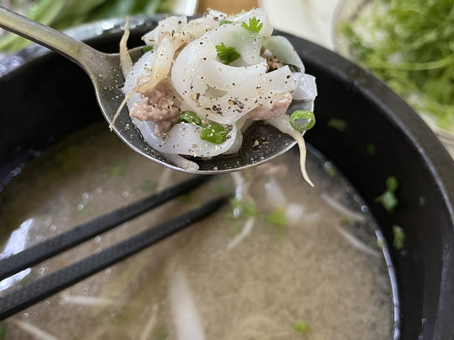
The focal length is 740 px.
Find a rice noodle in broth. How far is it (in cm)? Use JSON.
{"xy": [212, 84], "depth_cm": 22.9}
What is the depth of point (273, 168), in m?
0.294
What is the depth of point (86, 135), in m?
0.296
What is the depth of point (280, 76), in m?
0.232
